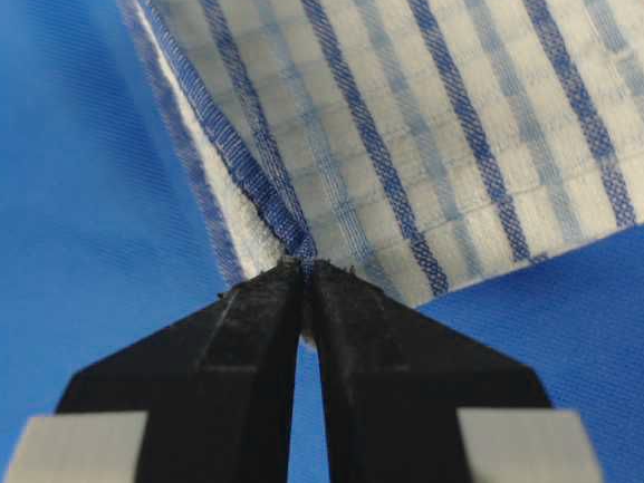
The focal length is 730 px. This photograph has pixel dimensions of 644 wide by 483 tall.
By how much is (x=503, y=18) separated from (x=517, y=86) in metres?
0.02

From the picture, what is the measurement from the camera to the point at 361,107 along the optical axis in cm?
20.2

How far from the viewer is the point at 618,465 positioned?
20.0 centimetres

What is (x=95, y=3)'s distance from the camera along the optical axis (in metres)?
0.22

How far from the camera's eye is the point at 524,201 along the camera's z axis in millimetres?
197

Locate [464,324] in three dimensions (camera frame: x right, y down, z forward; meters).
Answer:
(0.040, 0.023, 0.206)

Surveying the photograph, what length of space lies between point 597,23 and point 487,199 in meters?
0.05

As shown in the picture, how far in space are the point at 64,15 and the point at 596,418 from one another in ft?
0.64

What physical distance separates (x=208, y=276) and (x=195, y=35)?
70 mm

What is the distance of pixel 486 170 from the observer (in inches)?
7.82

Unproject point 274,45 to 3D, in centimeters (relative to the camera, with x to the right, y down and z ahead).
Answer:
(-1.3, -5.5, 20.3)

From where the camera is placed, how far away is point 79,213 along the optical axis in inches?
8.88

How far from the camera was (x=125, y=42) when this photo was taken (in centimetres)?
21.6

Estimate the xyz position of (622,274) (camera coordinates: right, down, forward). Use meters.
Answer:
(0.080, 0.009, 0.195)

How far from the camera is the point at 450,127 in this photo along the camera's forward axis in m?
0.20

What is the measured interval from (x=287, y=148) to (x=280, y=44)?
0.03 m

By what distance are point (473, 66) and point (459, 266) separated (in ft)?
0.18

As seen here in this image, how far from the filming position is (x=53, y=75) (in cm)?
22.3
